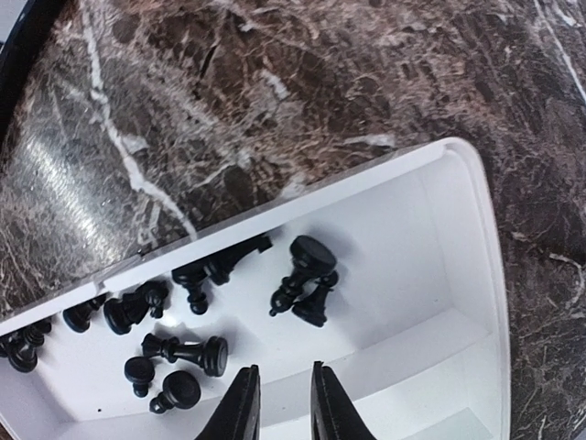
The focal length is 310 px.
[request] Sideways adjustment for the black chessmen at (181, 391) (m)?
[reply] left 0.049 m
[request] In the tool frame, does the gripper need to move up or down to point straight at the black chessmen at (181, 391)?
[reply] down
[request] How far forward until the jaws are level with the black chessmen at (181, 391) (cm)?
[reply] 1.8 cm
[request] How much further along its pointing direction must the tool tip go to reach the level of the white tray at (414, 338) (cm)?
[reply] 3.2 cm
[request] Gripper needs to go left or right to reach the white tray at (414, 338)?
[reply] right
